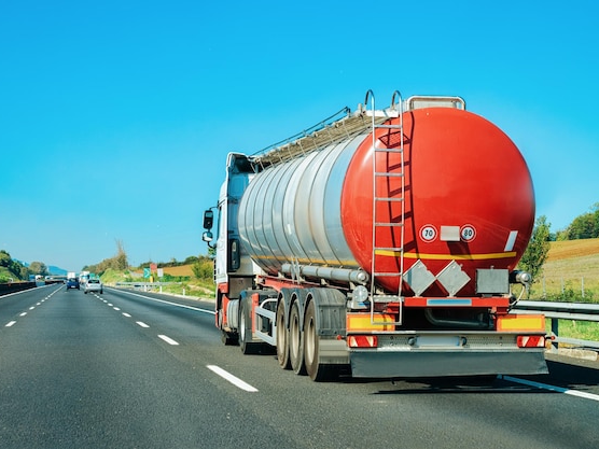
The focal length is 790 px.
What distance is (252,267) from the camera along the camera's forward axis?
1587 centimetres

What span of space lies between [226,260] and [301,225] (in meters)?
4.98

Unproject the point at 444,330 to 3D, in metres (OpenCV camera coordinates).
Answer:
(1.72, 1.26, 9.43)

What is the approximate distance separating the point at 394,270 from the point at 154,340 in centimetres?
861

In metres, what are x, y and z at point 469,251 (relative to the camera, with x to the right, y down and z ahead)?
(1.92, 0.30, 8.98)

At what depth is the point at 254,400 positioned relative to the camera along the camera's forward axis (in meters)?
8.44

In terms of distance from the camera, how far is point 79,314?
26911mm

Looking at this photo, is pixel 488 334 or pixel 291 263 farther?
pixel 291 263

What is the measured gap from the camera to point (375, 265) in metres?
8.96

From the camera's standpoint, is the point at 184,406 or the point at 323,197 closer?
the point at 184,406

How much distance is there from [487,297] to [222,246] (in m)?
8.30

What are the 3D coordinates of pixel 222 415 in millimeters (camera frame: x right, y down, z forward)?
(-728, 1803, 7513)

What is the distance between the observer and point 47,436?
21.6 feet

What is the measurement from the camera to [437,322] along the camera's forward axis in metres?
9.43

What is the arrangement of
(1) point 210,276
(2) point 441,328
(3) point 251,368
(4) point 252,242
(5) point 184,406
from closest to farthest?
1. (5) point 184,406
2. (2) point 441,328
3. (3) point 251,368
4. (4) point 252,242
5. (1) point 210,276

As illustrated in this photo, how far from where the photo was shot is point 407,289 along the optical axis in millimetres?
8968

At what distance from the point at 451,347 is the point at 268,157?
23.9ft

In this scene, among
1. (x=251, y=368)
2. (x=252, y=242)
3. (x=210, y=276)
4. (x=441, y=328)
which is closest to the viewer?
(x=441, y=328)

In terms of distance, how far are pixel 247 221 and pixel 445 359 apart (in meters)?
6.73

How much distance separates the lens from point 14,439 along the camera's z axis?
21.2 ft

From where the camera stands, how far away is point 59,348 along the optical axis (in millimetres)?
14491

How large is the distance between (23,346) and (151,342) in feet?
7.86

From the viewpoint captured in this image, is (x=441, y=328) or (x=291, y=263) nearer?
(x=441, y=328)
